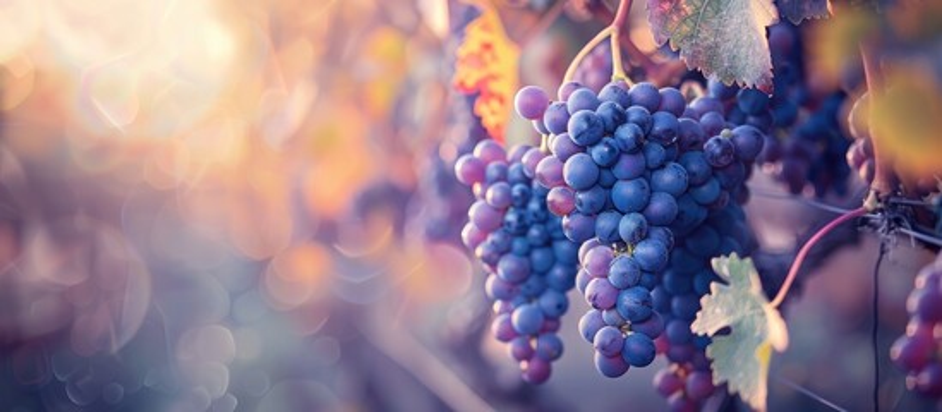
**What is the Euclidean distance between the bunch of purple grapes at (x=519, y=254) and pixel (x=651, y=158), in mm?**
106 mm.

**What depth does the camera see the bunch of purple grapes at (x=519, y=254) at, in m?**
0.654 m.

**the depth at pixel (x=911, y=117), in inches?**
24.6 in.

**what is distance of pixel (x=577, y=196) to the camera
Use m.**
0.573 m.

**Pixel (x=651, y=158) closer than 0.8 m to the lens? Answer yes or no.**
Yes.

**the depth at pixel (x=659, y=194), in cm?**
57.2 cm.

